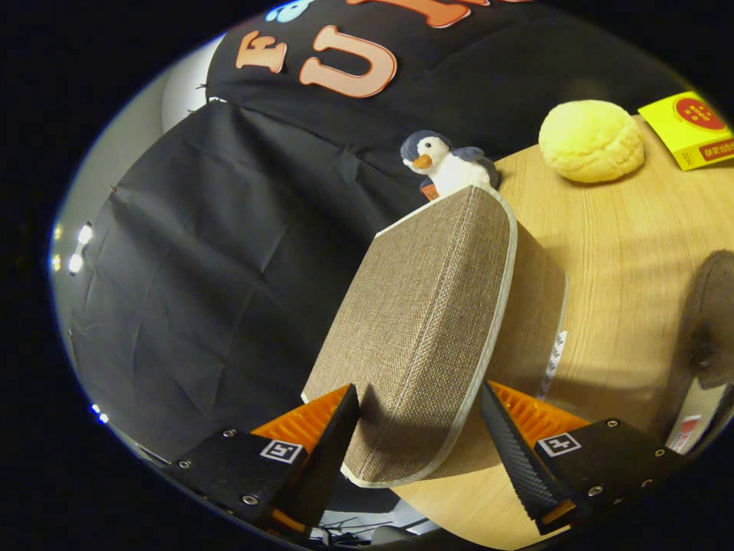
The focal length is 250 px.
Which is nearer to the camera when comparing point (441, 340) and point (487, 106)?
point (441, 340)

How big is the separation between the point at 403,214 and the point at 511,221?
0.819m

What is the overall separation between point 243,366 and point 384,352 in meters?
0.832

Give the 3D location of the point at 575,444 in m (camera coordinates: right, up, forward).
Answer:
(0.069, -0.070, 0.044)

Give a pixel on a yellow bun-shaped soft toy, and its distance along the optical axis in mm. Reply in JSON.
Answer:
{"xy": [591, 141], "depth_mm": 172}

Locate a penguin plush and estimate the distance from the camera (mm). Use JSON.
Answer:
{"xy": [445, 164], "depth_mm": 438}

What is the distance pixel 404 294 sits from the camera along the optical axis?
0.180 meters

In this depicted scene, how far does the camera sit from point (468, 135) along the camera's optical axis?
595 mm

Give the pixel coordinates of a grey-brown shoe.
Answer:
(723, 322)

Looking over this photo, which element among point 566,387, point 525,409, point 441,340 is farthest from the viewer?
point 566,387

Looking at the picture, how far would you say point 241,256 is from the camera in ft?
2.648

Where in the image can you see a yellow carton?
(693, 128)

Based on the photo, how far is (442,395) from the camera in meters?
0.123

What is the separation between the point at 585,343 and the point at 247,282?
35.43 inches

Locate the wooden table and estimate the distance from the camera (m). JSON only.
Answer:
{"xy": [625, 252], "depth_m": 0.158}

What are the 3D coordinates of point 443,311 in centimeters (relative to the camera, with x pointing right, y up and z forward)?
(4.3, -2.4, 13.5)

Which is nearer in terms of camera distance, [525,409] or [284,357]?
[525,409]

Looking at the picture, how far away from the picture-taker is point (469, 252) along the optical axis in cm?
14.8

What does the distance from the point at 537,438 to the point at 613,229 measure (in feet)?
0.931

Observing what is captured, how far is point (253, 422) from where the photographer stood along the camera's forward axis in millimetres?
755

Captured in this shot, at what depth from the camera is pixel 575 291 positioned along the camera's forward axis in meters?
0.209

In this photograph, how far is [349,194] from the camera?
36.48 inches
